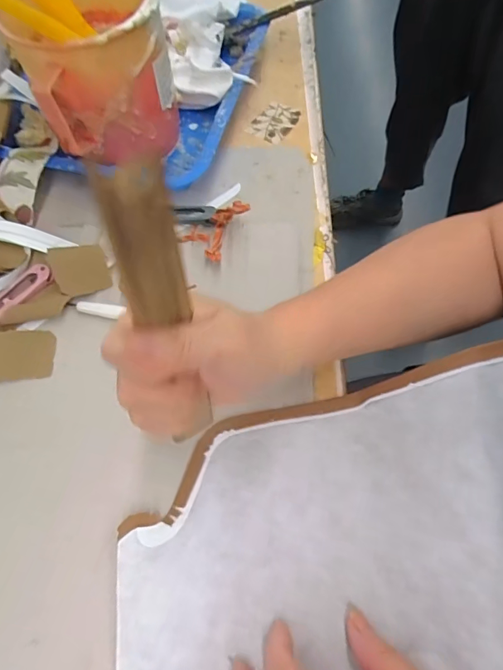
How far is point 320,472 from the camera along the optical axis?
0.29m

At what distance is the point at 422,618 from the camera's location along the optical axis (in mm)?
248

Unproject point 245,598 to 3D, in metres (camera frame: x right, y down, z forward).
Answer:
(-0.003, 0.155, 0.269)

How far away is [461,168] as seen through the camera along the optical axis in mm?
738

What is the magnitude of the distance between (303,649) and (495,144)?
739 mm

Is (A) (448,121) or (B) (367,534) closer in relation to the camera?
(B) (367,534)

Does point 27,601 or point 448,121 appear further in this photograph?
point 448,121

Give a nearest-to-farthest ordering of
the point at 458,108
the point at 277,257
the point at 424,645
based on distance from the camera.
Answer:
the point at 424,645
the point at 277,257
the point at 458,108

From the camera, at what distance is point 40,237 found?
0.38 meters

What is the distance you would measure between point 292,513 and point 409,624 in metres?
0.09

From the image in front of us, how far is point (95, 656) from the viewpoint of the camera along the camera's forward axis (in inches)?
10.18

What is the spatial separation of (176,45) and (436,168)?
0.79 meters

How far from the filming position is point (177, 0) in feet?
1.65

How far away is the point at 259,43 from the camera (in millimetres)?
464

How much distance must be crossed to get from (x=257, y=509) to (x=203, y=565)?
0.148 feet

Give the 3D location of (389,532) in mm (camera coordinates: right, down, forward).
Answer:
(83, 118, 269)

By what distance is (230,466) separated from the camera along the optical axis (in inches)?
11.79

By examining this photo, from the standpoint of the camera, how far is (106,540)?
287mm

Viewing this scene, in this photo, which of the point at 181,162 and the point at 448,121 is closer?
the point at 181,162

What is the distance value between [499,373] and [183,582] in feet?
0.74

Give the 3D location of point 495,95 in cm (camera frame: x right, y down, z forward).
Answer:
(34.9, -34.3, 61.6)

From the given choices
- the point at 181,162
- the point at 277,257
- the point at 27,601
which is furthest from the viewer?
the point at 181,162

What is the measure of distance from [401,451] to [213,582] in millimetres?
139
